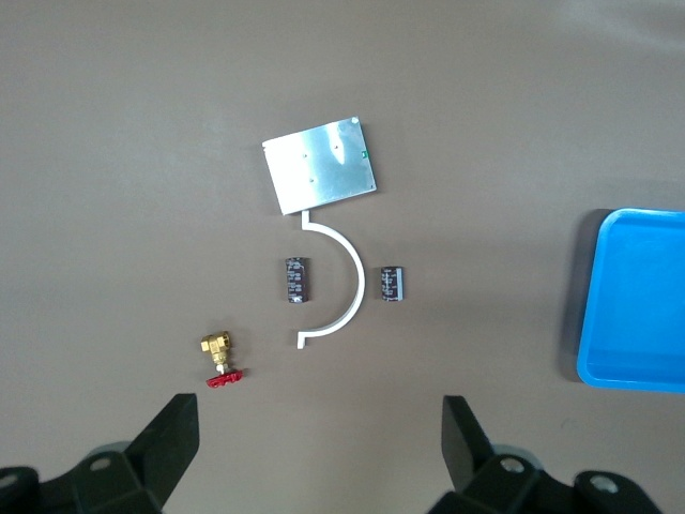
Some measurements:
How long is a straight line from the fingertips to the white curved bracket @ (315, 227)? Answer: Approximately 42.6 centimeters.
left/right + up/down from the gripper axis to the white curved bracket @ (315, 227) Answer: 3.3 centimeters to the left, then 7.3 centimeters up.
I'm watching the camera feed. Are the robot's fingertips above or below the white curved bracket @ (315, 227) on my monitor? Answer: Below.
